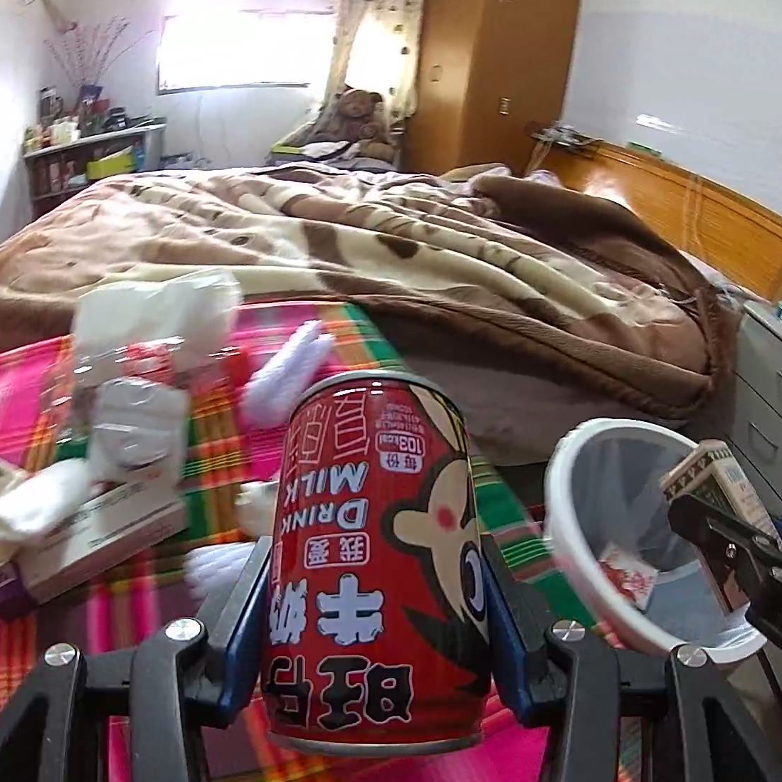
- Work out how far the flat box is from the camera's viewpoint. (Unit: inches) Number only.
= 7.6
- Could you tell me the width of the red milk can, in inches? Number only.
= 1.8
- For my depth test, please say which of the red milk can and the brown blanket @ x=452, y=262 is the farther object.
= brown blanket
